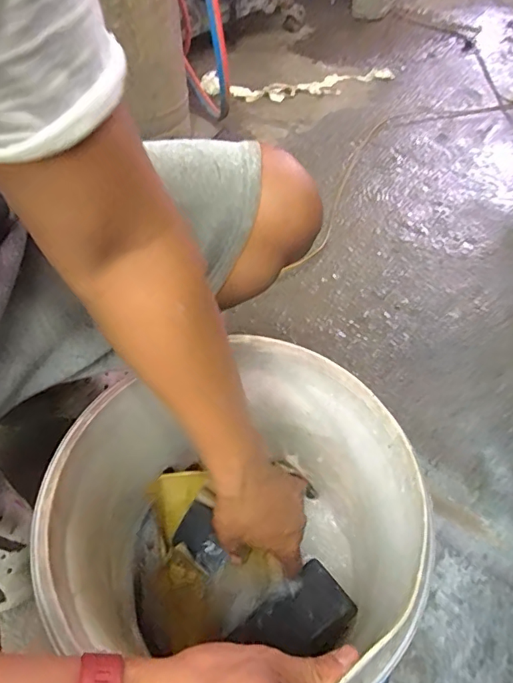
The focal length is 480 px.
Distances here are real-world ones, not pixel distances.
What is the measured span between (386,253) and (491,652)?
2.229 ft

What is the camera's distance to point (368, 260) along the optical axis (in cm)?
96.1

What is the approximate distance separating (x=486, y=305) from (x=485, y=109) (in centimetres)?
70.7

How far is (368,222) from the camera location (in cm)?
103.3

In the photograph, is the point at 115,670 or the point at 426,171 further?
the point at 426,171

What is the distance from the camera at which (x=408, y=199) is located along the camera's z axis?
3.521 feet

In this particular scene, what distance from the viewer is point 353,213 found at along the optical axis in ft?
3.45

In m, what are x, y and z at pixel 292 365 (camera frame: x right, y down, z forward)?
(0.033, 0.022, 0.453)

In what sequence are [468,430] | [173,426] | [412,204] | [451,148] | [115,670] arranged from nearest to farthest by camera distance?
[115,670], [173,426], [468,430], [412,204], [451,148]

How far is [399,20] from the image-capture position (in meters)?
1.77

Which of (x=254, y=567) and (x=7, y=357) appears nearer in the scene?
(x=7, y=357)

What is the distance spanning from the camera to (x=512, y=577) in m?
0.61

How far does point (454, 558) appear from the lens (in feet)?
2.01

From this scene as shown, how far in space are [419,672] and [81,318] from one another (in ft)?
1.74

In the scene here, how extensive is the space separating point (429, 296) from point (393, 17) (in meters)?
1.44

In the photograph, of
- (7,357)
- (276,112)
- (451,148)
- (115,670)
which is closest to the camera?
(115,670)

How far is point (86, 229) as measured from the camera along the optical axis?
27.8cm

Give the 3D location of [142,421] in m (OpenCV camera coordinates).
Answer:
(-0.115, 0.081, 0.483)

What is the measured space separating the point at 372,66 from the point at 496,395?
45.06 inches

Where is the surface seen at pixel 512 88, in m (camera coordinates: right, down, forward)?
(0.729, -0.722, 1.378)

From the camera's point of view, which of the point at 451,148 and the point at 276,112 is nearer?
the point at 451,148

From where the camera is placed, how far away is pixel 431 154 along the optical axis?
3.835 feet

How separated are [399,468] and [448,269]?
65.2 centimetres
